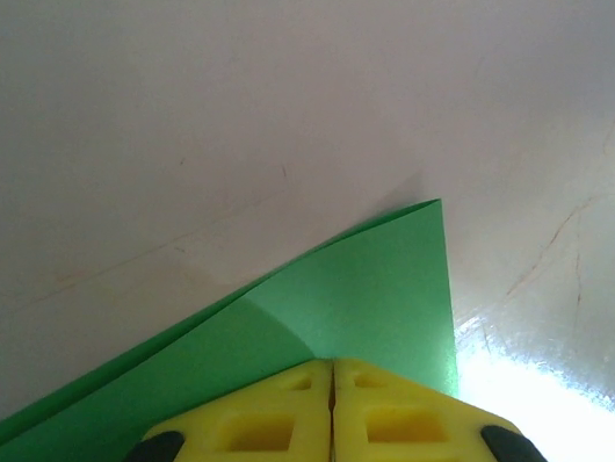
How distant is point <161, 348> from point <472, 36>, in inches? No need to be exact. 3 inches
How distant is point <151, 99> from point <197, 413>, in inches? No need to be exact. 2 inches
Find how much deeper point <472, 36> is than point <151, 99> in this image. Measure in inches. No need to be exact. 1 inch
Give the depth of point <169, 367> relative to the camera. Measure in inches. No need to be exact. 3 inches
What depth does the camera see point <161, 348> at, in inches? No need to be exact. 3 inches
